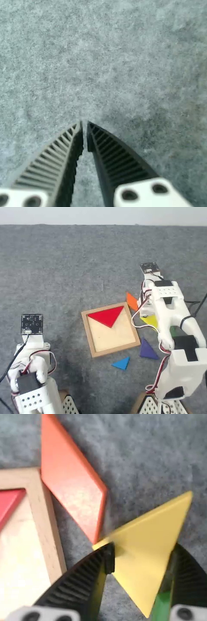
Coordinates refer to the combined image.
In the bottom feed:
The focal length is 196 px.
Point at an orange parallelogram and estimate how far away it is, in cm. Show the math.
Pixel: (72, 488)
Edges: (51, 491), (89, 463)
Size in pixels = √((89 − 51)² + (491 − 463)²) = 47 px
True size ≈ 2.6 cm
Distance = focal length × true size / size in pixels = 196 × 2.6 / 47 = 10.8 cm
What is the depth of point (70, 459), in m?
0.100
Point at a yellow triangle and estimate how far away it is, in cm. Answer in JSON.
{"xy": [146, 543], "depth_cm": 11.6}
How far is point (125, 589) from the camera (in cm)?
13.8
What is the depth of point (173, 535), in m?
0.109
